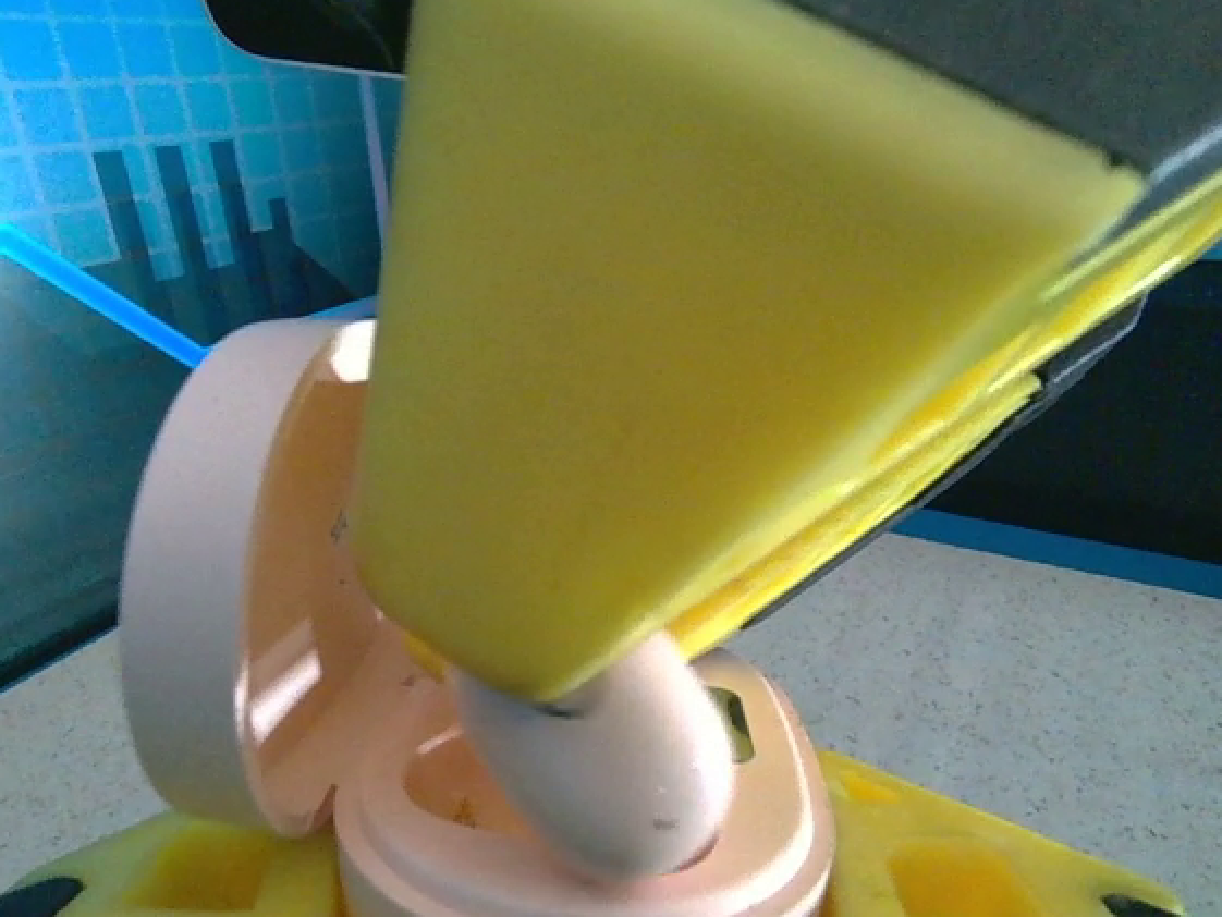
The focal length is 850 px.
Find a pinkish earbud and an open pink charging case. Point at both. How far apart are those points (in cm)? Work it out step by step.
Pinkish earbud: pixel (608, 763), depth ≈ 4.8 cm
Open pink charging case: pixel (597, 883), depth ≈ 5.3 cm
Gap across the image ≈ 0.9 cm
Depth gap = 5.3 - 4.8 = 0.5 cm
Straight-line distance = √(gap across the image² + depth gap²) = √(0.9² + 0.5²) = 1.0 cm
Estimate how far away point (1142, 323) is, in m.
0.552
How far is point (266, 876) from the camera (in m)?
0.061
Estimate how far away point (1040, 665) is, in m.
0.483
